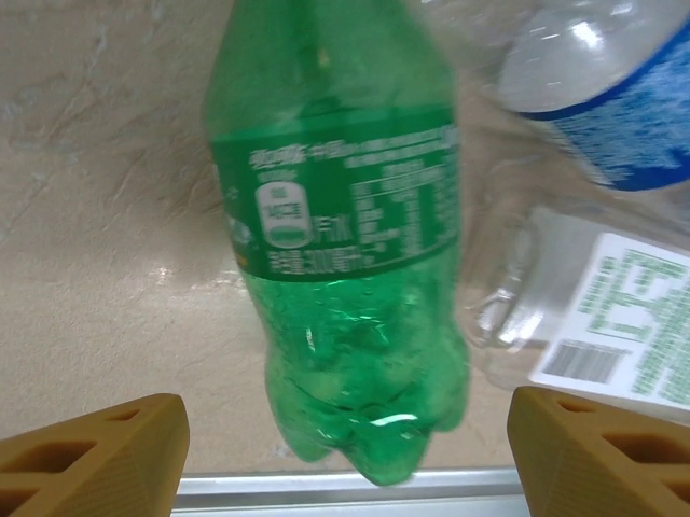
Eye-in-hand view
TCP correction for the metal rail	1 centimeter left; 10 centimeters down
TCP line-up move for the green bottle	0 centimeters right; 3 centimeters up
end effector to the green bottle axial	1 centimeter
